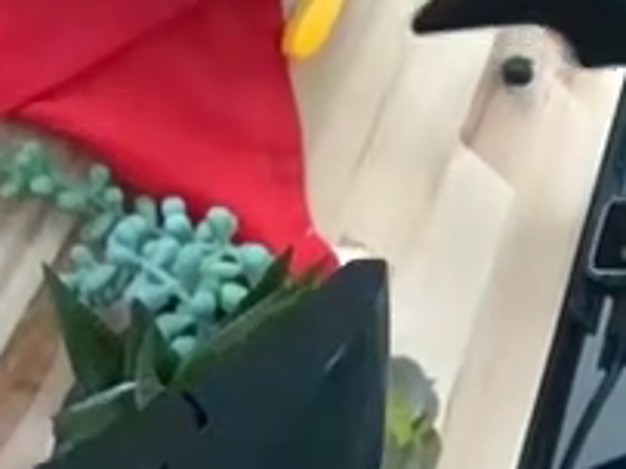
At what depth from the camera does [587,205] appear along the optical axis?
504 millimetres

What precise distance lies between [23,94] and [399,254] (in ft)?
0.550

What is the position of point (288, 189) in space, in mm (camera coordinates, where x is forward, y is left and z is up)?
(379, 8, 17)

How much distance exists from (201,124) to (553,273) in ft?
0.679

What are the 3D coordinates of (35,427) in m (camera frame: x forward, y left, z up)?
(0.325, 0.081, -0.057)

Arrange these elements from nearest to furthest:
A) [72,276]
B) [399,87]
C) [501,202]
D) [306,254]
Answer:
1. [72,276]
2. [306,254]
3. [399,87]
4. [501,202]

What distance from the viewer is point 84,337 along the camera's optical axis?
0.262 meters

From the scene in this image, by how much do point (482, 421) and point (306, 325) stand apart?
0.371 meters

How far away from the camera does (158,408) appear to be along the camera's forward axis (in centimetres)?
7.5

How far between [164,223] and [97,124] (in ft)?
0.123

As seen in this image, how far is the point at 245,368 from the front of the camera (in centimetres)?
8.1

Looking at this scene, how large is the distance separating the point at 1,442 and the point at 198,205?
92 millimetres

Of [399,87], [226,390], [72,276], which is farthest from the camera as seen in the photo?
[399,87]

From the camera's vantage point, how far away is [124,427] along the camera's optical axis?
73 millimetres

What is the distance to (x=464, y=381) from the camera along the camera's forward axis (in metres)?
0.439

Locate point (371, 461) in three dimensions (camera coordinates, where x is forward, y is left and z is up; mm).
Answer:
(97, -6, -21)

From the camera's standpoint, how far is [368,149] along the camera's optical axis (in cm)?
41.6

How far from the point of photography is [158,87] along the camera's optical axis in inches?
13.80

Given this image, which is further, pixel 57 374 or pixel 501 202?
pixel 501 202

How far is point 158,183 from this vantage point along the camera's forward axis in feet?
1.112

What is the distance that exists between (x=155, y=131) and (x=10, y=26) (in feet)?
0.179

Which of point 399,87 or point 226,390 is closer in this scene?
point 226,390

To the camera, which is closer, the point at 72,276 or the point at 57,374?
the point at 72,276
